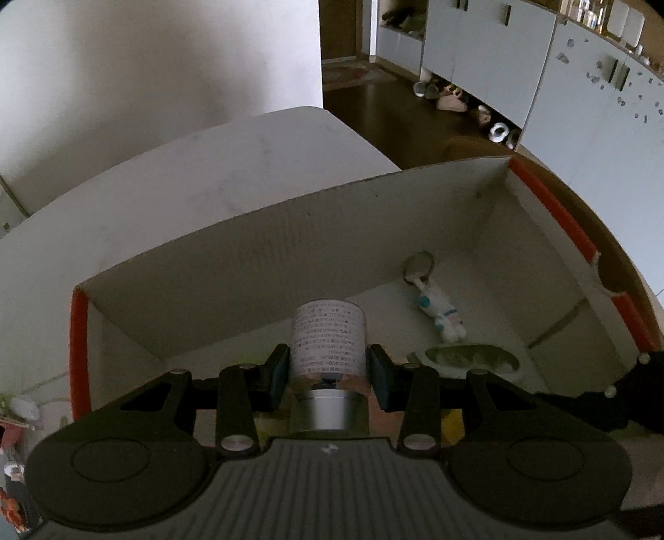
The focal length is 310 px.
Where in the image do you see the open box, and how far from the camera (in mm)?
[291,257], 172 mm

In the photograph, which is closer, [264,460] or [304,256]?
[264,460]

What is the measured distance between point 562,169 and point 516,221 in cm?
166.8

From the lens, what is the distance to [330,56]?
2.231 meters

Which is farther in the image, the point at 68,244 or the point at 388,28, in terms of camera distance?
the point at 388,28

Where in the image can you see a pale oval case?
(473, 358)

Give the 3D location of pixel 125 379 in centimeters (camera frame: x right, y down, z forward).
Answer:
(-11.8, 6.0, 14.6)

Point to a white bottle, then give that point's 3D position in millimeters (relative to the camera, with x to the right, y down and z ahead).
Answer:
(327, 341), at (-1, 26, 124)

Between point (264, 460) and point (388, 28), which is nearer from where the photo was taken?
point (264, 460)

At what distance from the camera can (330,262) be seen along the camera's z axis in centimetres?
18.8

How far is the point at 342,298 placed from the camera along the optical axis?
0.728 feet

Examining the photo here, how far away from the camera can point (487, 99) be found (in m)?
1.510

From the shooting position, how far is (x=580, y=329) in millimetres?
139

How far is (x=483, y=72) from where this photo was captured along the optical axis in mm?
1405

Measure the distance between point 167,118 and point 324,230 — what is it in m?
1.005

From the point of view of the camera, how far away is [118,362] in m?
0.146

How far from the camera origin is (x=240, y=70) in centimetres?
83.8

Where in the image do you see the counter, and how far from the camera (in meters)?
[258, 157], 0.326 meters

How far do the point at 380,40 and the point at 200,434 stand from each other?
2.894 meters

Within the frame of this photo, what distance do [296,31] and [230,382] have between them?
1111 mm

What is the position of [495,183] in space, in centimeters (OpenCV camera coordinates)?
(11.0, -6.2, 17.7)
